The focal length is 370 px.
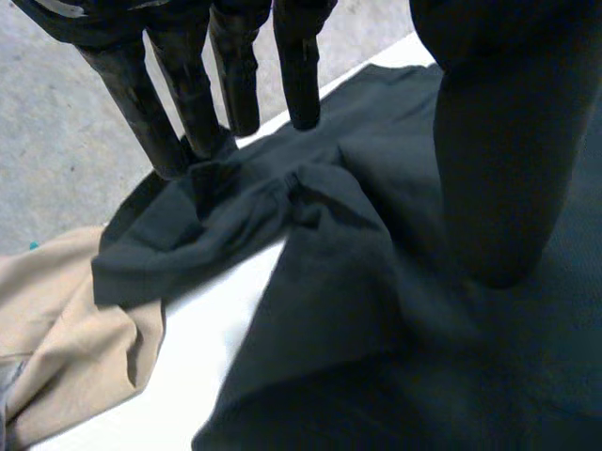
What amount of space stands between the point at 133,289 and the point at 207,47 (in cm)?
53.0

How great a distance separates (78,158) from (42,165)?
0.05m

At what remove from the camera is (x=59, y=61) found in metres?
0.55

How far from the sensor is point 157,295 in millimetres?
260

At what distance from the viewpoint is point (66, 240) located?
1.036 feet

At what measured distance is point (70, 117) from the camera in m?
0.57

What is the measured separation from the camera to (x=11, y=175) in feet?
1.80

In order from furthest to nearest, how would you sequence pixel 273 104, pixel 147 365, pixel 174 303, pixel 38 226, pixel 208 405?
1. pixel 273 104
2. pixel 38 226
3. pixel 174 303
4. pixel 147 365
5. pixel 208 405

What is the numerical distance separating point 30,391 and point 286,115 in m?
0.58

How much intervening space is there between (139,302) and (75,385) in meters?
0.06

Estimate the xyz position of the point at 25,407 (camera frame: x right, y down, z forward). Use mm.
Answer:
(-172, 112, 229)

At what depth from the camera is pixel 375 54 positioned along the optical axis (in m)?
0.82

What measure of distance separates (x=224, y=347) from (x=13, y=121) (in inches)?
21.35

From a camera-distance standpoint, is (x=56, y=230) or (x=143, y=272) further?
(x=56, y=230)

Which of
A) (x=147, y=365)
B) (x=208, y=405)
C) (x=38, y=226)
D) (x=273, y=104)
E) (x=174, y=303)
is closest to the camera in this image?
(x=208, y=405)

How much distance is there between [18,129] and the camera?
21.27 inches

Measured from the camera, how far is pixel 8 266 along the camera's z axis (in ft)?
0.92

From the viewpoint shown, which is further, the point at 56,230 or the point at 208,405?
the point at 56,230

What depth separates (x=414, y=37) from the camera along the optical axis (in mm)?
786

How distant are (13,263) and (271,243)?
19.9 cm

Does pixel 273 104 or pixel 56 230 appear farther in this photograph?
pixel 273 104

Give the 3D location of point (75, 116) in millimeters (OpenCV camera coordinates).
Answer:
(-353, -176, 571)

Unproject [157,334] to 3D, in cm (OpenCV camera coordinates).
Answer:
(-9.4, 6.9, 24.0)
